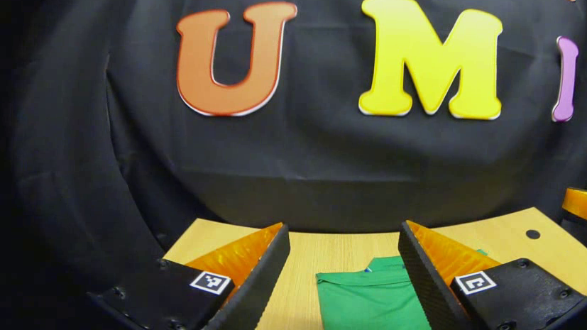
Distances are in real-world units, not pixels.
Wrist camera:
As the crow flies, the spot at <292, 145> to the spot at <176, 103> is 31.2 centimeters.
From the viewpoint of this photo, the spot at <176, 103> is 48.7 centimeters away.
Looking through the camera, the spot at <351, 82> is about 41.2 centimeters away.
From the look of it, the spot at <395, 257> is 44.1 centimeters from the camera.
